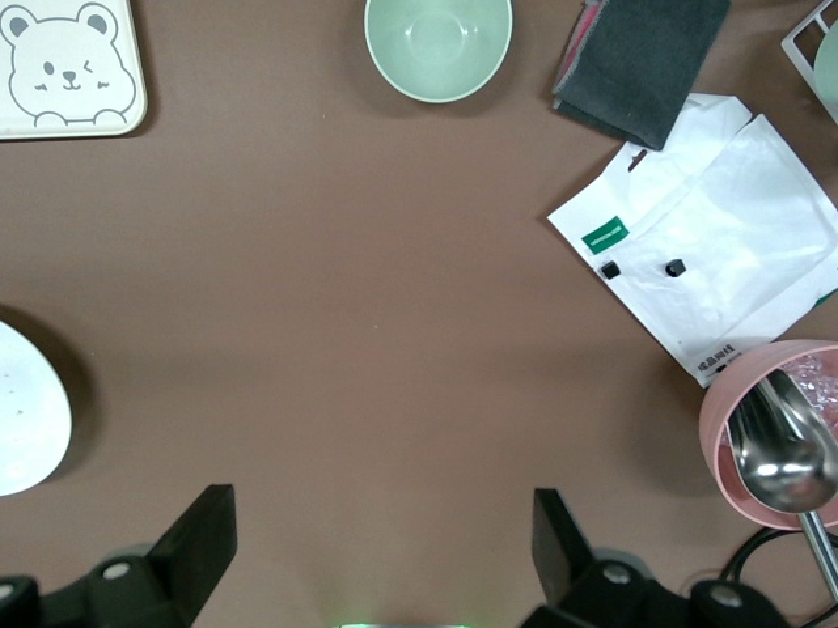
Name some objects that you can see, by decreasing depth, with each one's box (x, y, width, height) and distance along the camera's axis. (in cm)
white plate: [0, 322, 72, 174]; 55.8 cm
small black cube: [600, 262, 21, 18]; 51.0 cm
small black cube: [665, 259, 21, 18]; 50.8 cm
white plastic bag: [550, 96, 288, 290]; 50.4 cm
metal spoon: [728, 370, 110, 231]; 50.0 cm
pink bowl: [699, 340, 139, 190]; 48.9 cm
white bear tray: [0, 0, 147, 140]; 46.3 cm
green bowl: [364, 0, 148, 103]; 45.3 cm
dark gray cloth: [554, 0, 175, 150]; 44.9 cm

